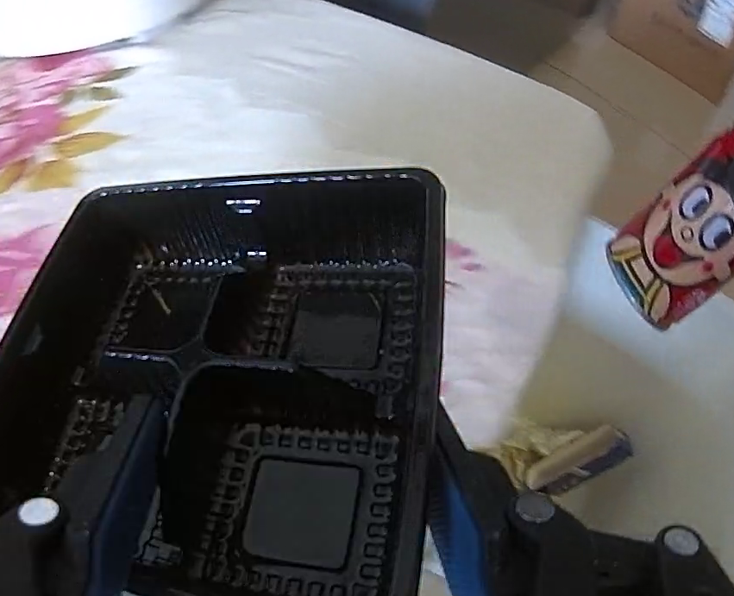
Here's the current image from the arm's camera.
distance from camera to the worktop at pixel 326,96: 29.8 centimeters
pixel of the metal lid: not in frame
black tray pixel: 211,405
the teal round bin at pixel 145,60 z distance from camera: not visible
